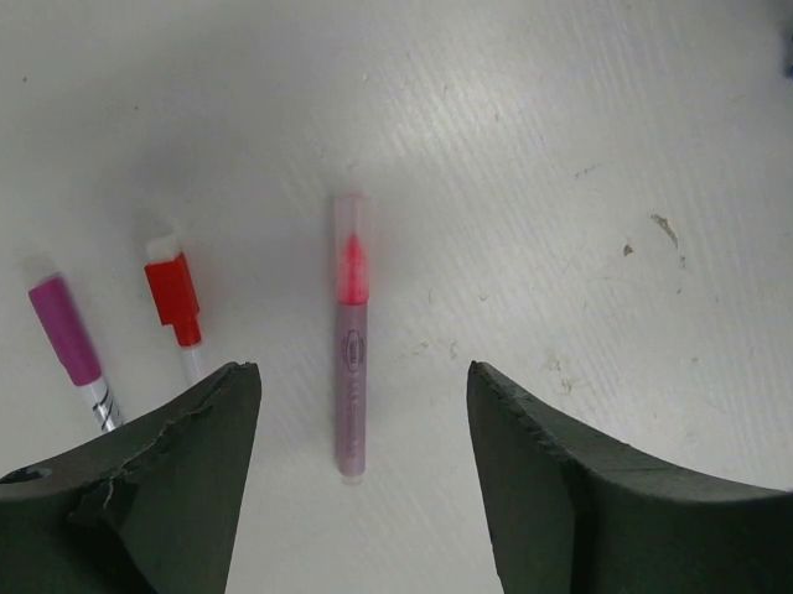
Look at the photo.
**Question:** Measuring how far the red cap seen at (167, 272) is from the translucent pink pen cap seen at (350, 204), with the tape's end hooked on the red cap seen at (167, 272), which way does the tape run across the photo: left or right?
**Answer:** right

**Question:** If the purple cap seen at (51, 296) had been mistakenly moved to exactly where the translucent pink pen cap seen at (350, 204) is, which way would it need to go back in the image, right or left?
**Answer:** left

